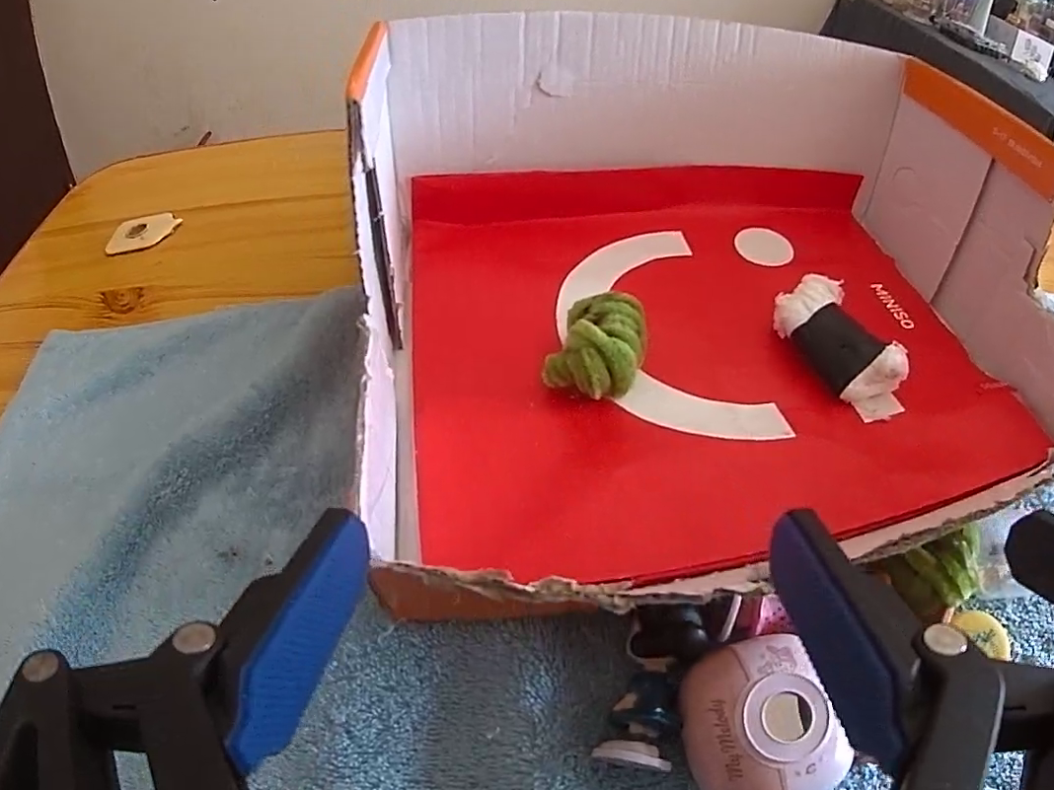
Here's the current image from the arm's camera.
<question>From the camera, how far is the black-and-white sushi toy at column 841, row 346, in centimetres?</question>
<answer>Approximately 22.8 cm.</answer>
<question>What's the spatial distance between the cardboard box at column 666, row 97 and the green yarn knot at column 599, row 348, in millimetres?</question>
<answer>It's about 158 mm.</answer>
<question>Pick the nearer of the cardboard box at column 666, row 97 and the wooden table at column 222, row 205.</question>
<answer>The cardboard box is the nearer one.</answer>
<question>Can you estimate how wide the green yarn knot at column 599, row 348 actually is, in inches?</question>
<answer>That'd be about 1.2 in.</answer>
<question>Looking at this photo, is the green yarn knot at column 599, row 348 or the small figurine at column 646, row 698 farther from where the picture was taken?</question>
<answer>the green yarn knot</answer>
